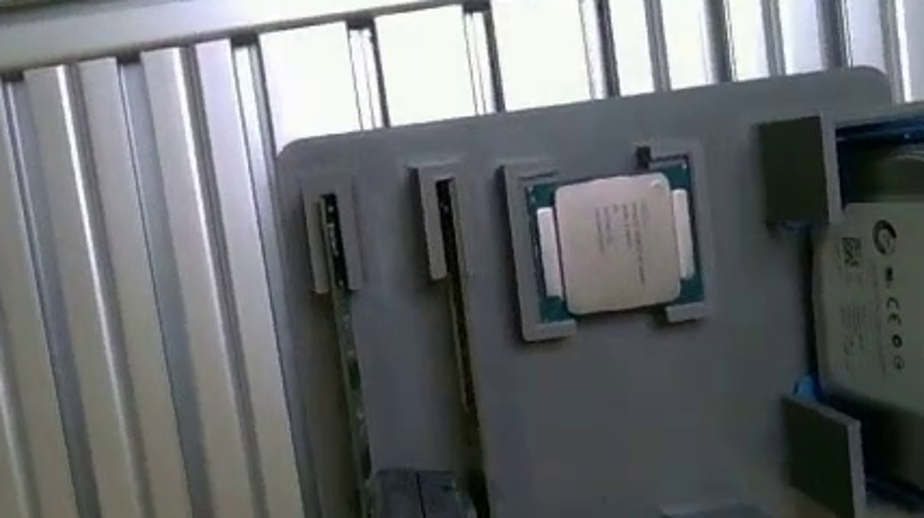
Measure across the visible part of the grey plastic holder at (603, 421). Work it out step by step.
True size ≈ 17.8 cm
Edge pixels: (292, 375), (806, 309)
Apparent size = √((806 − 292)² + (375 − 309)²) = 518 px
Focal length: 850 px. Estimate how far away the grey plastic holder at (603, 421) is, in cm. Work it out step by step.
Depth = focal length × true size / apparent size = 850 × 17.8 / 518 = 29.2 cm
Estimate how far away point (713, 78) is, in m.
0.292
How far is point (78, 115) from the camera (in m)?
0.292
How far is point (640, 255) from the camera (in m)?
0.273
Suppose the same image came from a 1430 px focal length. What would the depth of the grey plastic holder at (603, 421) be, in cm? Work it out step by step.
Depth = focal length × true size / apparent size = 1430 × 17.8 / 518 = 49.1 cm
